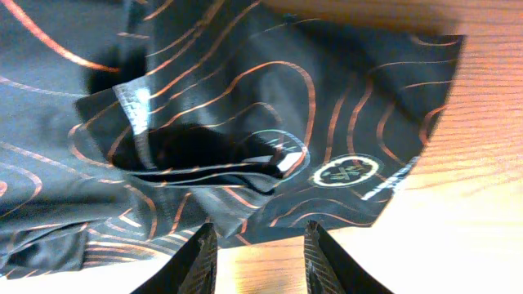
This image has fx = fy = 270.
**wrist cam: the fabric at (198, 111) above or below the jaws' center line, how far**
up 0.031 metres

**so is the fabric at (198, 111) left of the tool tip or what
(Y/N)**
Y

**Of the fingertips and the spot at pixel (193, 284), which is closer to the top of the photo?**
the fingertips

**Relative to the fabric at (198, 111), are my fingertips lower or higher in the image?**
lower

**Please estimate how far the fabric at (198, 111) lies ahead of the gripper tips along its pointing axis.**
about 0.058 metres

